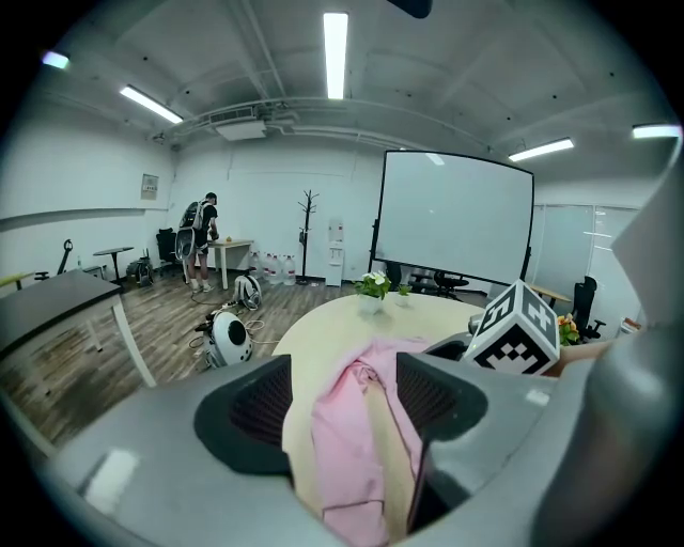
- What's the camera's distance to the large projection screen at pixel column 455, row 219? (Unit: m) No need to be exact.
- It's about 0.99 m away.
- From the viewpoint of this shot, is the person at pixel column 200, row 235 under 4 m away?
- yes
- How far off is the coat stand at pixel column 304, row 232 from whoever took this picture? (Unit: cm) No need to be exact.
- Close to 287 cm.
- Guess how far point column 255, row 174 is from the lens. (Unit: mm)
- 2713 mm.
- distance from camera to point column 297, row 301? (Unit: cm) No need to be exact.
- Approximately 227 cm.
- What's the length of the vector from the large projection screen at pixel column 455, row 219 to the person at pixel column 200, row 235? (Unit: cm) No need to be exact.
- Straight line: 298 cm.
